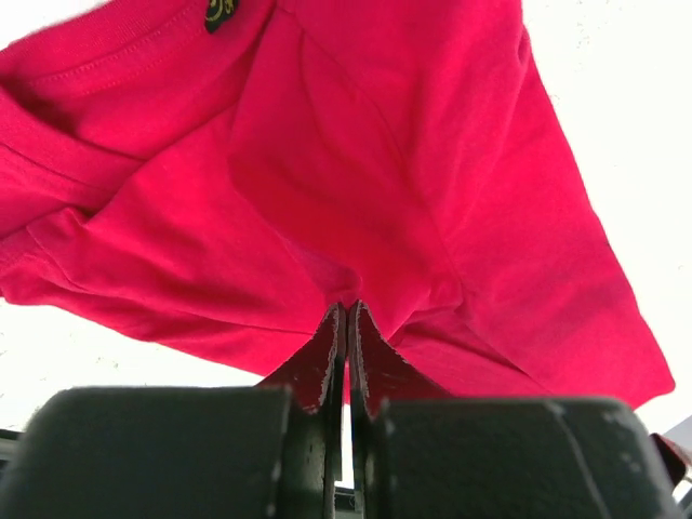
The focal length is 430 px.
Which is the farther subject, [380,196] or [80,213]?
[380,196]

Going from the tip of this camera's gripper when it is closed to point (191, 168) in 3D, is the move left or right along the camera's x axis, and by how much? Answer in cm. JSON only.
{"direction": "left", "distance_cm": 6.8}

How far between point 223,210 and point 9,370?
0.483 ft

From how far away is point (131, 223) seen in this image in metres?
0.180

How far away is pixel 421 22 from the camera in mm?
172

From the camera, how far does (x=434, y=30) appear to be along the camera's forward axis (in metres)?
0.173

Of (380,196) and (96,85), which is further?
(380,196)

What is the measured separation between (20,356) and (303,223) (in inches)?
6.46

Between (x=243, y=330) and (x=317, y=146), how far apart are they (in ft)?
0.376

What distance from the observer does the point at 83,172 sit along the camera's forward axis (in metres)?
0.165

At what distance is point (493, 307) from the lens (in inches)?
11.97

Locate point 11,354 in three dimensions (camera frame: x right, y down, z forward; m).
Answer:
(-0.176, 0.048, 0.216)

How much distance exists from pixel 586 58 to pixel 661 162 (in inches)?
4.57

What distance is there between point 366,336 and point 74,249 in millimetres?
137

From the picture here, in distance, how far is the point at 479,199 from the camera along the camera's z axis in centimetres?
24.3

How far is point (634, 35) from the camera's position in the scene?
21.9 cm

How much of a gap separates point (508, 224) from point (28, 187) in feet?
0.806

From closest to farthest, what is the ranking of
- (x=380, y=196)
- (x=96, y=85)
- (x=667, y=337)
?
(x=96, y=85), (x=380, y=196), (x=667, y=337)

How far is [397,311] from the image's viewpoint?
0.238 m

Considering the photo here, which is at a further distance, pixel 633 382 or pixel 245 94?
pixel 633 382

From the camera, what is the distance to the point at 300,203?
203mm

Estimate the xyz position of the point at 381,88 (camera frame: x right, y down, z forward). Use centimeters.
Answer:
(1.3, -7.6, 18.5)

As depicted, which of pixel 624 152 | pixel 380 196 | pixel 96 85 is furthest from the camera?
pixel 624 152

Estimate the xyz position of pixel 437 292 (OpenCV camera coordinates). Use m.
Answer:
(0.053, 0.019, 0.263)

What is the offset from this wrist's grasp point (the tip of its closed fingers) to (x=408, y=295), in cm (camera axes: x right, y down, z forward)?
(3.3, 0.1, 9.0)

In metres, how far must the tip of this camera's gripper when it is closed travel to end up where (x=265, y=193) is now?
0.078

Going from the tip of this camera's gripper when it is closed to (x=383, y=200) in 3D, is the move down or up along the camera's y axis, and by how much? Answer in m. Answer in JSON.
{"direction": "up", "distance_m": 0.050}
